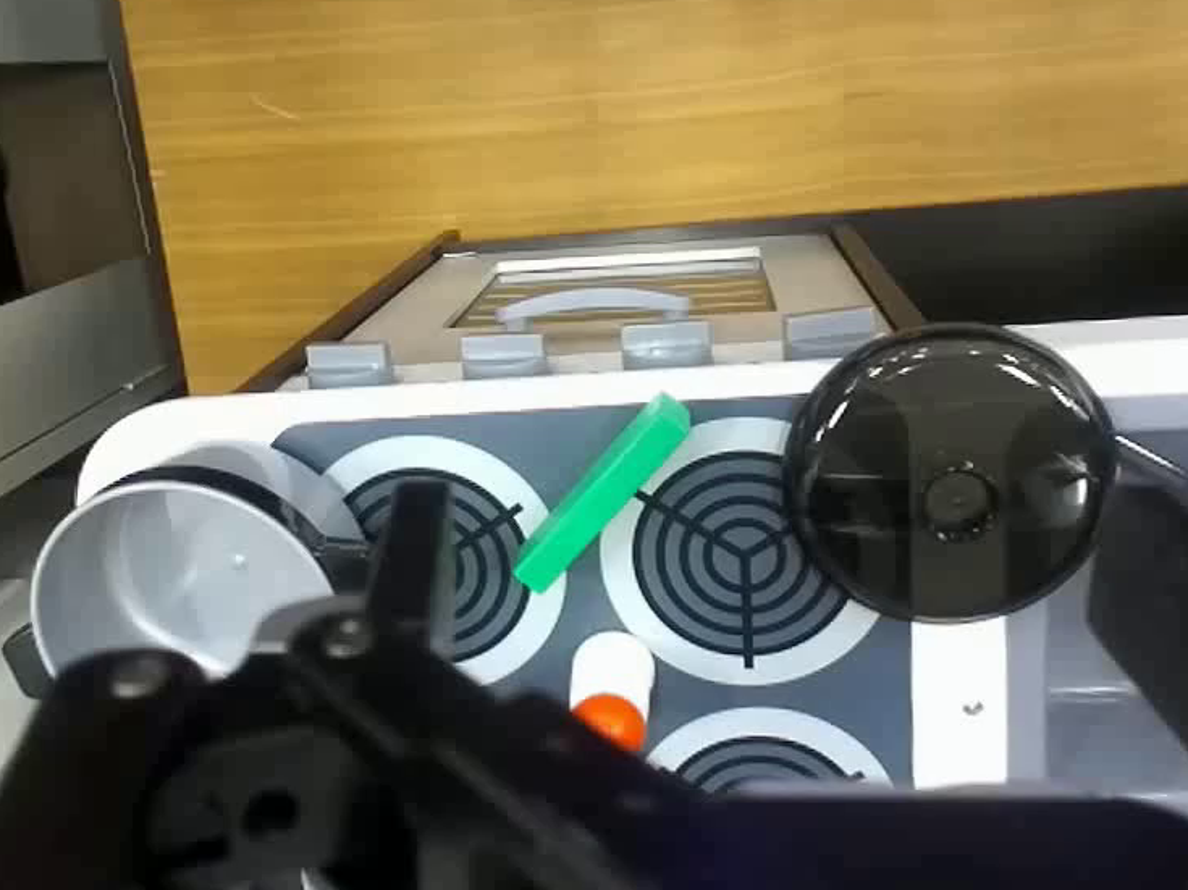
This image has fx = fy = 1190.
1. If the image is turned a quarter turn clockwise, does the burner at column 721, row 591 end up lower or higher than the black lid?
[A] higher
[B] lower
[A] higher
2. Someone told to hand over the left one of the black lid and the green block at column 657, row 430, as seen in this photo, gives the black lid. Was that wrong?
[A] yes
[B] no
[A] yes
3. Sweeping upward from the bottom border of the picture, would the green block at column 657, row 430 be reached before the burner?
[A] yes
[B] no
[B] no
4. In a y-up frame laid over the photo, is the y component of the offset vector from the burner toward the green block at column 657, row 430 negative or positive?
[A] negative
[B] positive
[B] positive
